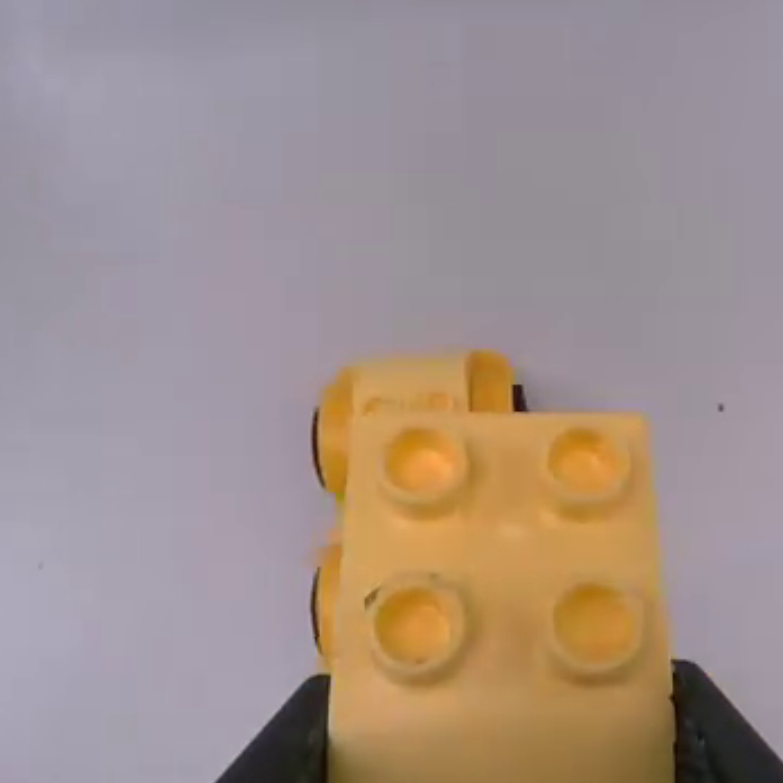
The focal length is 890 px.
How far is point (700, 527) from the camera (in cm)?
26.0
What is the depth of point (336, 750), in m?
0.080
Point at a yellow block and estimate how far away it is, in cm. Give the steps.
Pixel: (500, 721)
Opposite edges: (334, 663), (669, 663)
Apparent span = 669 - 334 = 335 px
True span ~ 3.2 cm
Depth = focal length * true span / apparent span = 890 * 3.2 / 335 = 8.5 cm
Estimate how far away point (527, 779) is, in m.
0.080
